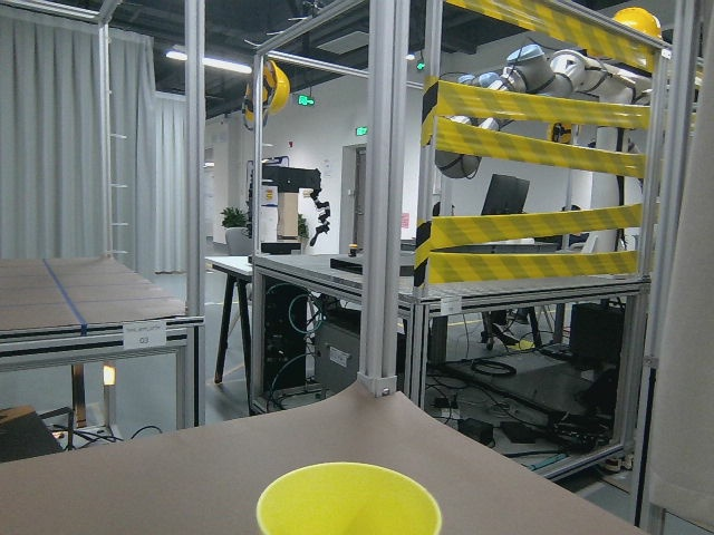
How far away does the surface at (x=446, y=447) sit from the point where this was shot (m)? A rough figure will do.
0.48 m.
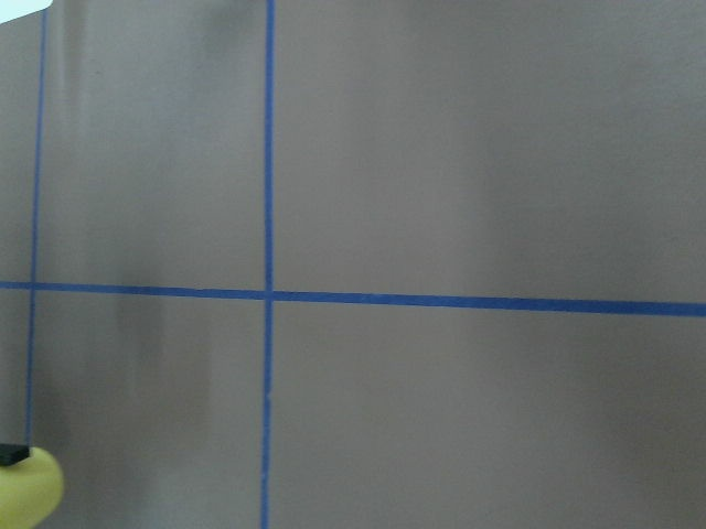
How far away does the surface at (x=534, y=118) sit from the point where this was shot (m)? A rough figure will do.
0.42 m.
